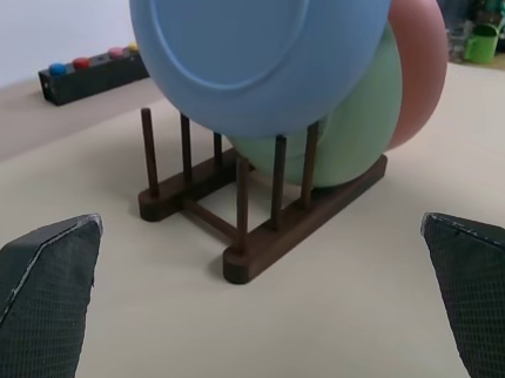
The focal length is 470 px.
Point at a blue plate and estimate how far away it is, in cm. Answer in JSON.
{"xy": [260, 2], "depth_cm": 24.1}
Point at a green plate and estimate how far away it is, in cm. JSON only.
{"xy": [356, 132], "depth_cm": 30.9}
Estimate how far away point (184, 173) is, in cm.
37.7
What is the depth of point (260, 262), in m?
0.304
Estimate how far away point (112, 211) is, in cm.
37.5
